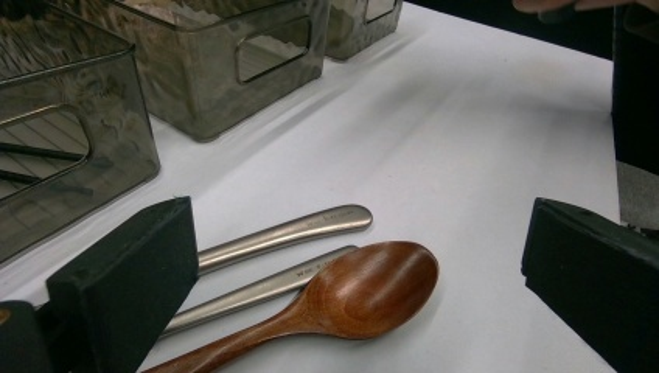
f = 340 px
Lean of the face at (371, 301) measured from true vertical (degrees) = 71
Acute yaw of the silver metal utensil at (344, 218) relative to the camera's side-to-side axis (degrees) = 24
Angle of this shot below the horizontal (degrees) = 44
